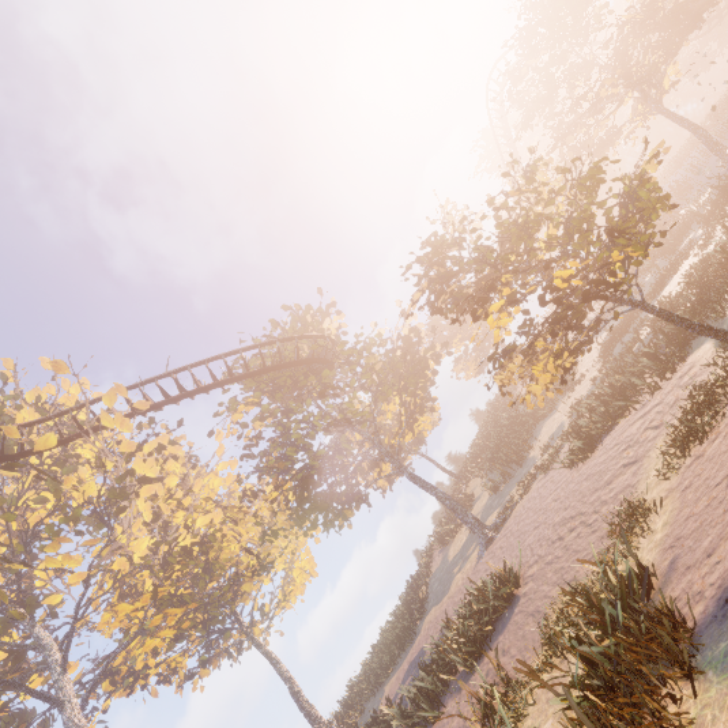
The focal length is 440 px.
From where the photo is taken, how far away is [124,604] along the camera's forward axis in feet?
75.4

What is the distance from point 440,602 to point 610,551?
17762mm

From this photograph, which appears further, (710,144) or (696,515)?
(710,144)

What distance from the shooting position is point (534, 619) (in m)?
10.7

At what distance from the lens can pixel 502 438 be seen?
1400 inches

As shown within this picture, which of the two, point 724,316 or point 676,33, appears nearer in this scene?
point 724,316

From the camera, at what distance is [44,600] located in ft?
68.7

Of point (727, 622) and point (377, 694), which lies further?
point (377, 694)

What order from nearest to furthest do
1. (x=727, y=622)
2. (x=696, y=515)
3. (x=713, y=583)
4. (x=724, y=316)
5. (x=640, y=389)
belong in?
(x=727, y=622) < (x=713, y=583) < (x=696, y=515) < (x=724, y=316) < (x=640, y=389)

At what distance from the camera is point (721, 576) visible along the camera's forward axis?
5.08m

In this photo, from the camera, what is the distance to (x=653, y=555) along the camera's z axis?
7731 millimetres

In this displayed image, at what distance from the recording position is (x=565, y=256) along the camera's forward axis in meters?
8.27

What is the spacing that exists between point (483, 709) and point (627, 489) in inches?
250

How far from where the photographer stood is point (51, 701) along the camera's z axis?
19.7 metres

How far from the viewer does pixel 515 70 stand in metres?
26.9

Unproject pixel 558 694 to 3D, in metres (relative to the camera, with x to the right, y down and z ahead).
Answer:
(2.65, 4.53, 5.80)

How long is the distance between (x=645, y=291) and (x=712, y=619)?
26788 millimetres

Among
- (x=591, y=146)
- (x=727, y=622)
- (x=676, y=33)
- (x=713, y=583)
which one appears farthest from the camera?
(x=591, y=146)

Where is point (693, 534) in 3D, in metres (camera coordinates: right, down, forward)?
(5.09, 2.65, 6.70)

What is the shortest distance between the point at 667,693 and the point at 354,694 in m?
28.5

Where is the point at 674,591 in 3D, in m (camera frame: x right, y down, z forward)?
(4.34, 3.20, 6.04)

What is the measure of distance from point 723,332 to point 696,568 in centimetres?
521

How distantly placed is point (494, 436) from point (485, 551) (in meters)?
18.2
